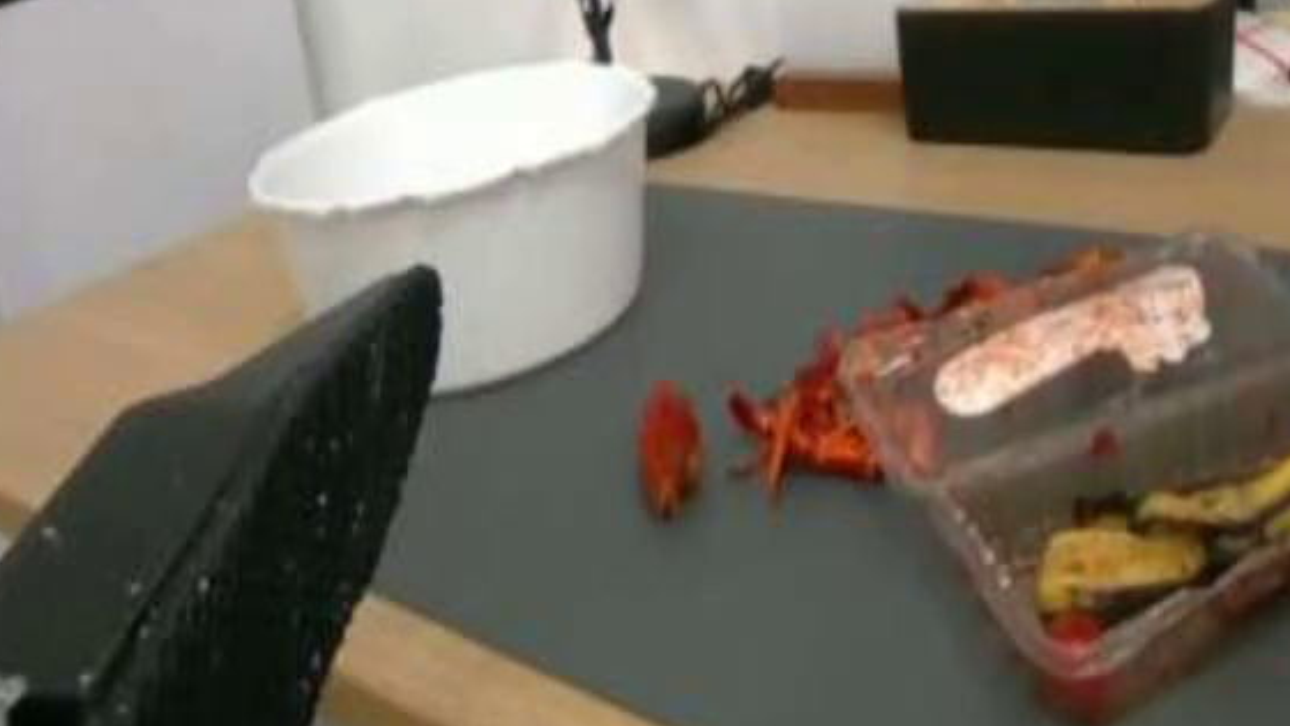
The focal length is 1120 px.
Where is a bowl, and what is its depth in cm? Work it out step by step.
Pixel: (484, 201)
Edge pixels: (296, 280), (641, 181)
Size in pixels = √((641 - 296)² + (280 - 181)²) = 359 px
Real size ≈ 19.0 cm
Depth = focal length · real size / size in pixels = 1120 · 19.0 / 359 = 59.3 cm
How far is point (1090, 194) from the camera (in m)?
0.74
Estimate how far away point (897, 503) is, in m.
0.47
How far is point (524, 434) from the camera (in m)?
0.56
